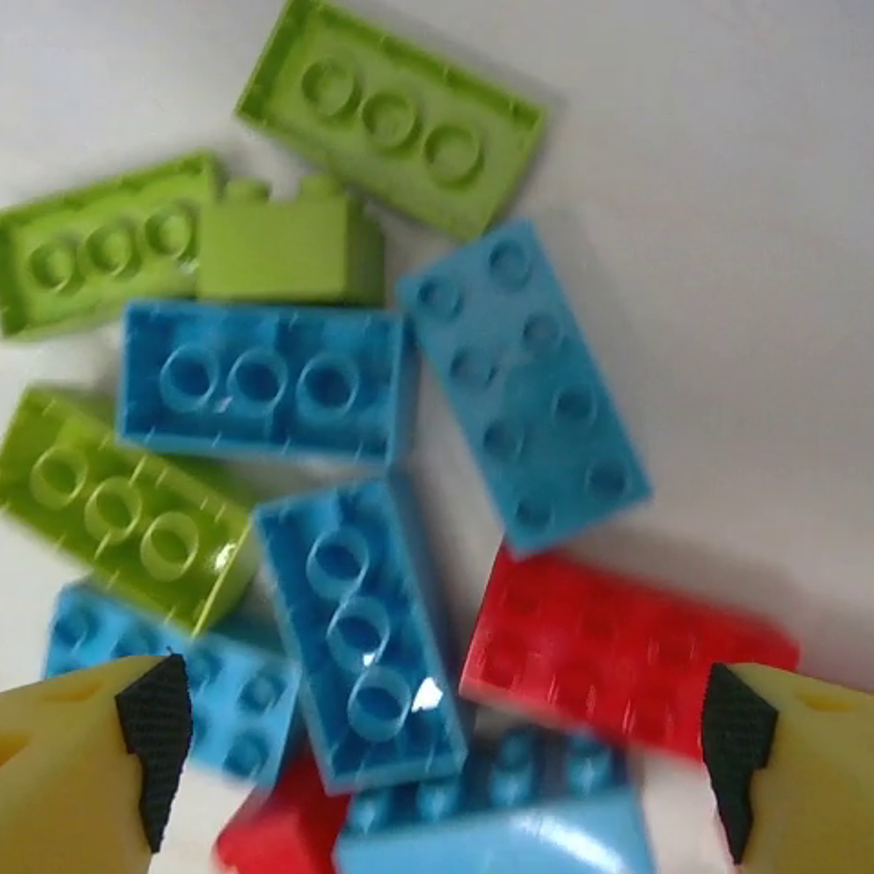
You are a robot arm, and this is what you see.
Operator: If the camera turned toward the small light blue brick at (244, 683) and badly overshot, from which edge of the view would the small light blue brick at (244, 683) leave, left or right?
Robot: Right.
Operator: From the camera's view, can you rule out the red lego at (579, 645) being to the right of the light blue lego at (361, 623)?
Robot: No.
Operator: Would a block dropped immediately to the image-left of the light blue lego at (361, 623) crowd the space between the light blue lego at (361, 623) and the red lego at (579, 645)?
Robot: No.
